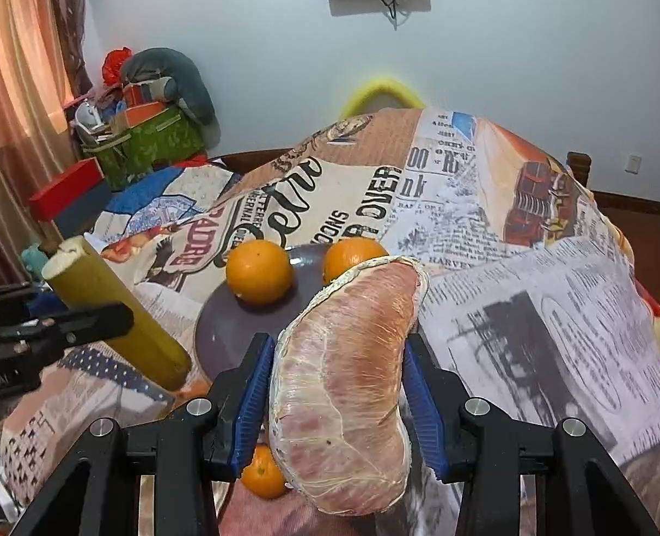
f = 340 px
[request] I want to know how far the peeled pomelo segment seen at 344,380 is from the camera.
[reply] 10.4 cm
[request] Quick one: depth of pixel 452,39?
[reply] 106.1 cm
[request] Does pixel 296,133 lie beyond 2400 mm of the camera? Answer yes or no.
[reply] No
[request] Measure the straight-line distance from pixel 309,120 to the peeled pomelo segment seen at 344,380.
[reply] 158.2 cm
